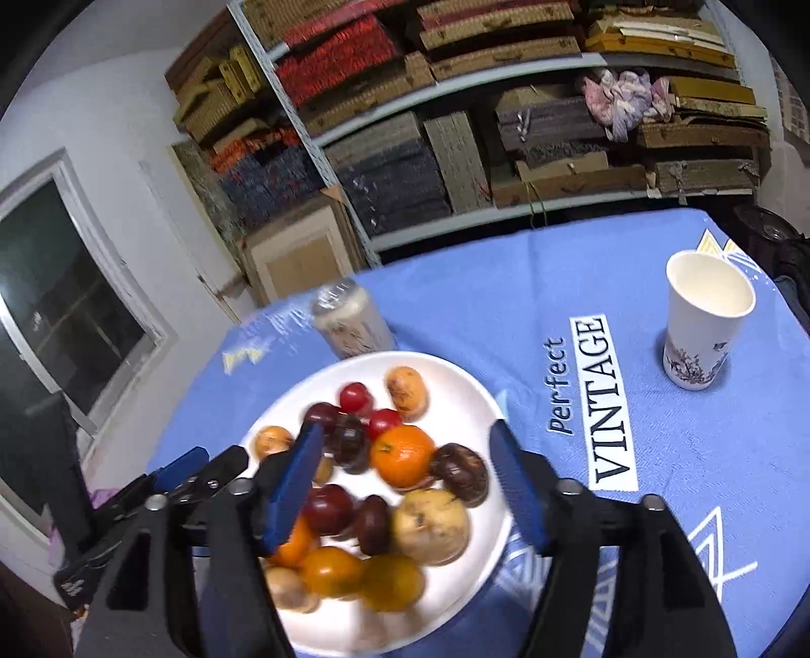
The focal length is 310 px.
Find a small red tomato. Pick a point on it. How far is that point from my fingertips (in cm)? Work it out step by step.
Where the fingertips would meet: at (409, 431), depth ≈ 12.9 cm
Small red tomato: at (355, 401), depth ≈ 26.5 cm
Forward = object depth − fingertip depth = 26.5 − 12.9 = 13.6 cm
Right of the fingertips ≈ -4.5 cm
Down from the fingertips ≈ 1.2 cm
Straight-line distance = √(forward² + right² + down²) = √(13.6² + (-4.5)² + 1.2²) = 14.4 cm
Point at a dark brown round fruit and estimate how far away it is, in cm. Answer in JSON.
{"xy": [459, 467], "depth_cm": 16.7}
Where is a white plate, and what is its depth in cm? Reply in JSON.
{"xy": [462, 412], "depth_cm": 22.2}
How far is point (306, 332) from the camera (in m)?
0.449
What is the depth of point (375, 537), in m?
0.156
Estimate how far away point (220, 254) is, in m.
1.312
